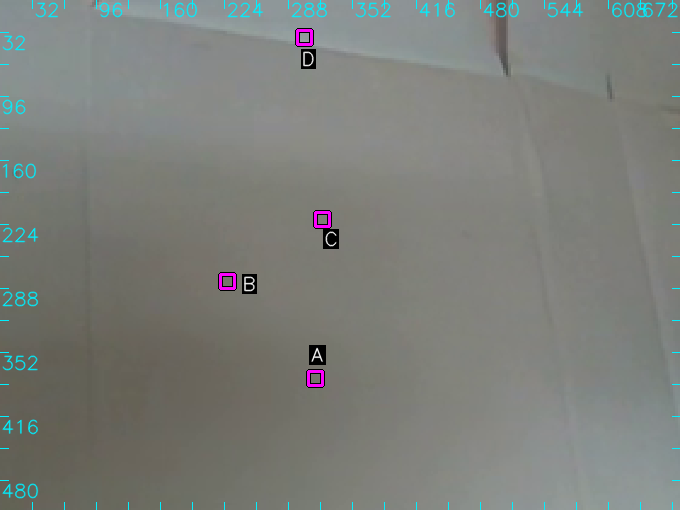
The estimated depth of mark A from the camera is 7.2 inches.
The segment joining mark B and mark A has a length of 1.0 inches.
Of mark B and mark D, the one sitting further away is mark D.
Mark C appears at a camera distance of 7.8 inches.
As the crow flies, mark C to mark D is 1.8 inches.
